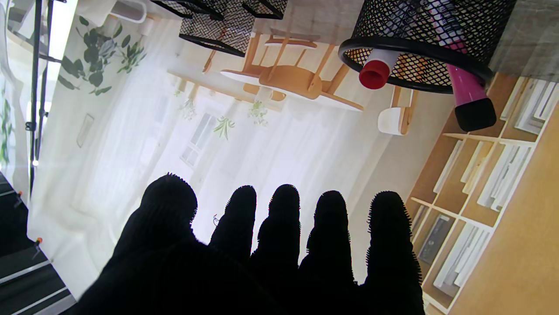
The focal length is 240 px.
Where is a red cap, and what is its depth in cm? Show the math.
Position in the image: (375, 72)
Edges: (362, 68), (387, 80)
Span in the image = √((387 - 362)² + (80 - 68)²) = 28 px
Actual span ≈ 1.4 cm
Depth = focal length · actual span / span in the image = 240 · 1.4 / 28 = 12.0 cm
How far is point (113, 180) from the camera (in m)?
0.850
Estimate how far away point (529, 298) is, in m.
0.298
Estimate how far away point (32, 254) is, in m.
2.107
